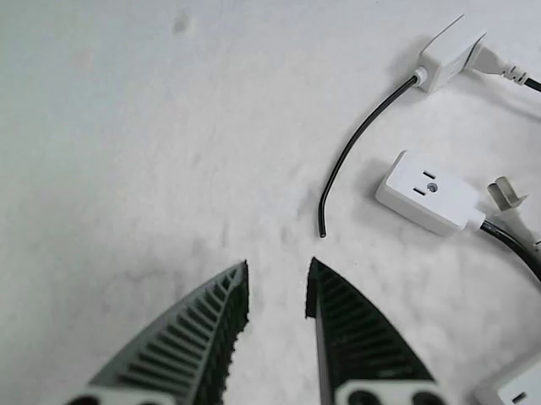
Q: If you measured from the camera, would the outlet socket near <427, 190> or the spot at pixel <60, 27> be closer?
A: That's the outlet socket near <427, 190>.
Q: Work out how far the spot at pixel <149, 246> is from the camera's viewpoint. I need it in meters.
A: 0.229 meters.
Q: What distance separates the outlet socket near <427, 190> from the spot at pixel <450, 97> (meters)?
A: They're about 0.090 meters apart.
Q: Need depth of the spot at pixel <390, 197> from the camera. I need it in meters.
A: Estimated at 0.214 meters.
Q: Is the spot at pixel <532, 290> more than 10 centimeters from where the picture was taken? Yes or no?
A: Yes.
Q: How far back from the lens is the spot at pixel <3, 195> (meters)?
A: The depth is 0.253 meters.
